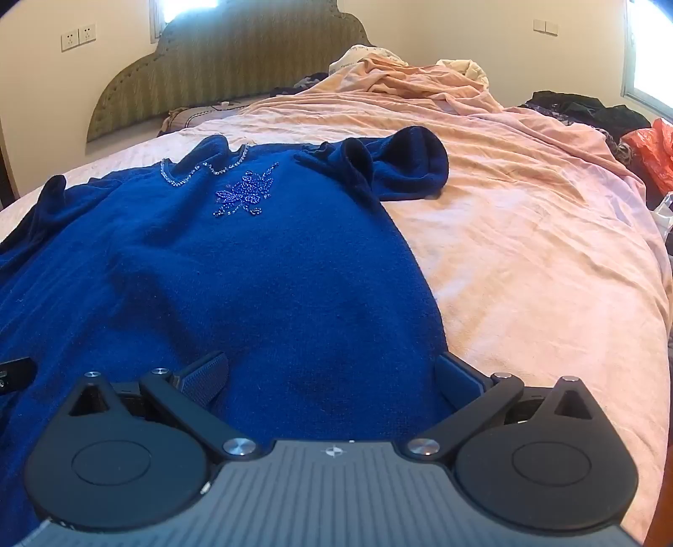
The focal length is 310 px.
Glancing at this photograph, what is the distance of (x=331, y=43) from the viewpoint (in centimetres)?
153.8

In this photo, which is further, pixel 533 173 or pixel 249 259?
pixel 533 173

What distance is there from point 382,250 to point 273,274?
0.07 metres

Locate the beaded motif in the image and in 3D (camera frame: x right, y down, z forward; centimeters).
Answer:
[246,196], at (-8.6, -8.4, 28.7)

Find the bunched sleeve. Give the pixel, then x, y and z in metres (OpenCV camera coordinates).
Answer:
[404,173], at (0.072, -0.116, 0.309)

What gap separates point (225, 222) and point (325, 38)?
191.3 centimetres

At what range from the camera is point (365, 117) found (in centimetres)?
53.8

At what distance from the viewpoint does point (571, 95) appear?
0.72 metres

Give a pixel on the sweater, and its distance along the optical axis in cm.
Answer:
(231, 274), 18.7 cm

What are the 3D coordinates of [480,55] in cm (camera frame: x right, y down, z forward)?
(99.9, -156.7, 155.5)

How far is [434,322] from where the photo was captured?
156 millimetres

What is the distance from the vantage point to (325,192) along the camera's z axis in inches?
10.76

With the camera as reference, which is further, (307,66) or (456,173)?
(307,66)

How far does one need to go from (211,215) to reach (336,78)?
845 millimetres

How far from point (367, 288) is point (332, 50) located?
6.640 feet

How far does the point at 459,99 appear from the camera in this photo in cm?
66.6

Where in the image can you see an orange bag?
[650, 152]

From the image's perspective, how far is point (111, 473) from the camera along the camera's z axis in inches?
1.50

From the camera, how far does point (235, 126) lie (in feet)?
1.82

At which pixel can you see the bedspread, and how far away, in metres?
(526,253), 0.212 metres

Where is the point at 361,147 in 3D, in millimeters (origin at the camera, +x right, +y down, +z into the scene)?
(25, -129, 278)

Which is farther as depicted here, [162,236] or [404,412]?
[162,236]
